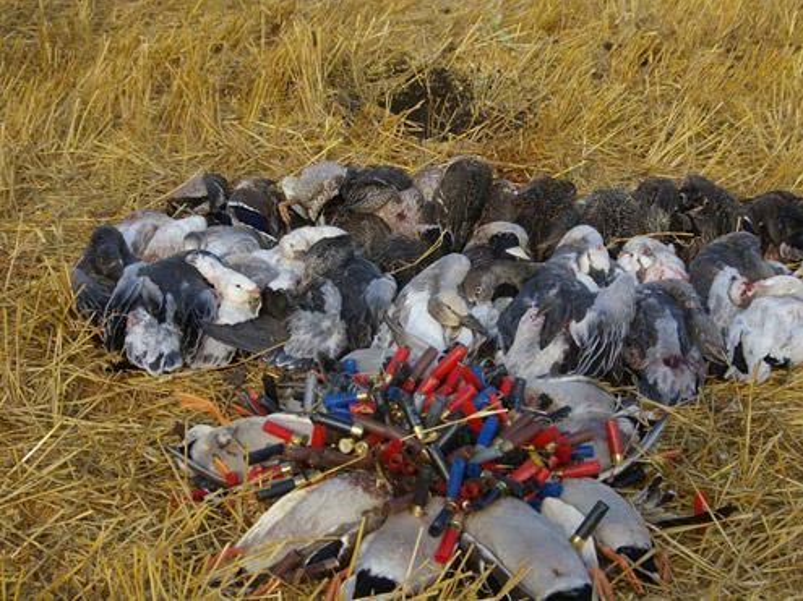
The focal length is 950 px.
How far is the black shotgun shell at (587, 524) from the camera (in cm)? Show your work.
Endpoints: (604, 502), (574, 545)
Physical size ≈ 16.7 cm
Size in pixels = √((604 - 574)² + (545 - 502)²) = 52 px
Distance = focal length · physical size / size in pixels = 950 · 16.7 / 52 = 305.1 cm
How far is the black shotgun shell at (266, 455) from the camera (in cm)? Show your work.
Endpoints: (247, 460), (284, 447)
Physical size ≈ 13.7 cm
Size in pixels = √((284 - 247)² + (460 - 447)²) = 39 px
Distance = focal length · physical size / size in pixels = 950 · 13.7 / 39 = 333.7 cm
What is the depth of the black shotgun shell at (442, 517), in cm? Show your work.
Endpoints: (452, 503), (431, 536)
Physical size ≈ 12.6 cm
Size in pixels = √((452 - 431)² + (536 - 503)²) = 39 px
Distance = focal length · physical size / size in pixels = 950 · 12.6 / 39 = 306.9 cm
